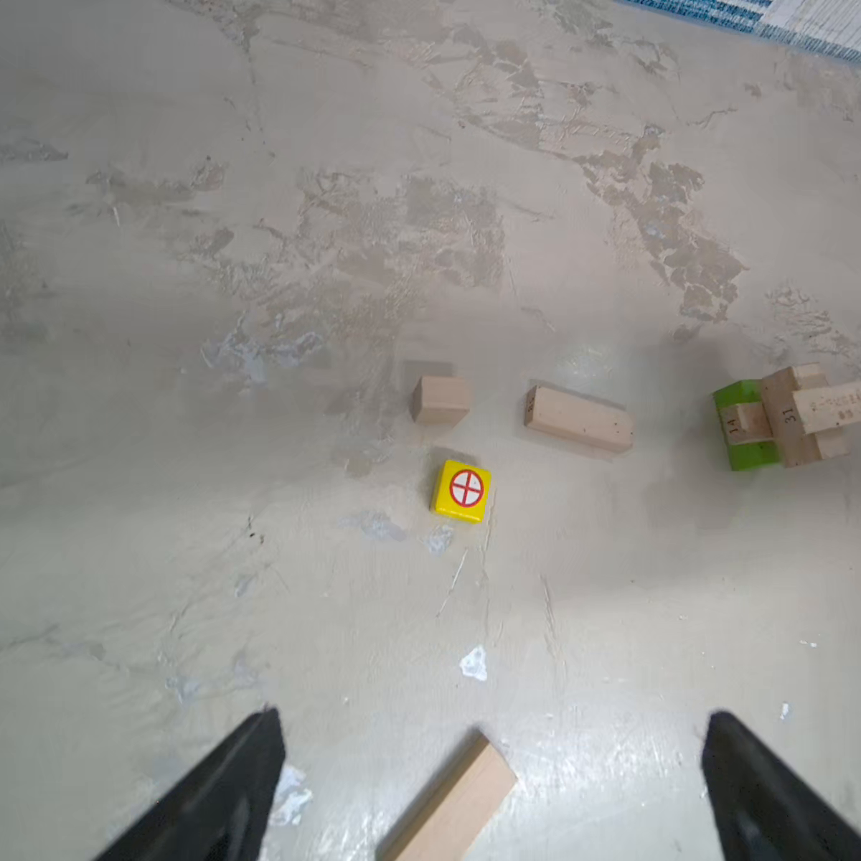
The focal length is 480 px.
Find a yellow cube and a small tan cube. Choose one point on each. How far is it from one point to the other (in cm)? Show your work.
Yellow cube: at (460, 491), depth ≈ 28.4 cm
Small tan cube: at (442, 402), depth ≈ 28.4 cm
Difference in the image plane ≈ 5.0 cm
Depth difference = 28.4 − 28.4 = 0.0 cm
Distance = √(difference in the image plane² + depth difference²) = √(5.0² + 0.0²) = 5.0 cm
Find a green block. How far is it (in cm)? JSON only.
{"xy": [753, 455], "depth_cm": 35.6}
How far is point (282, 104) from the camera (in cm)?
33.6
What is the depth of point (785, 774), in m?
0.07
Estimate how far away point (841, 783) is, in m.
0.33
